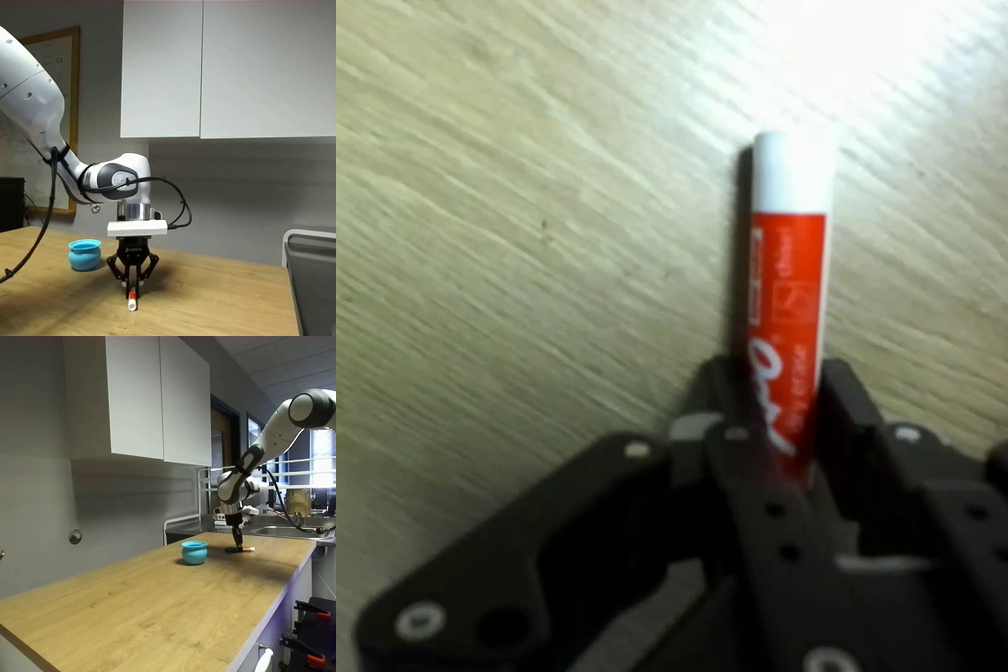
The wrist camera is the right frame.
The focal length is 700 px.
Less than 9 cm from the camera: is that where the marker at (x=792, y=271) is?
No

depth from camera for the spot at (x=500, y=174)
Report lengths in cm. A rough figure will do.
Around 17 cm

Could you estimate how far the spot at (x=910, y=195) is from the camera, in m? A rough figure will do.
Around 0.18 m

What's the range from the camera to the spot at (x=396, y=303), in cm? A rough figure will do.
Around 18 cm

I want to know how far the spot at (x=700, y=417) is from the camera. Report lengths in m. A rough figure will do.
Around 0.15 m

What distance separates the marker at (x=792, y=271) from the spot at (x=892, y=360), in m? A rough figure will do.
Around 0.05 m

